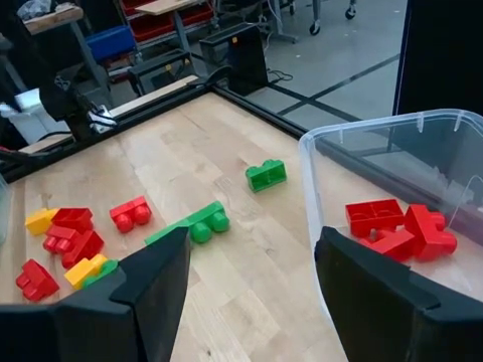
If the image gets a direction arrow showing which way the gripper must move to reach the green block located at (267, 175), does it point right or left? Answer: right
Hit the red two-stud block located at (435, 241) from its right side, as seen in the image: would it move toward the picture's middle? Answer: yes
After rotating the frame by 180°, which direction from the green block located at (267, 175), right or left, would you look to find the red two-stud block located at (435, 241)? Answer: left
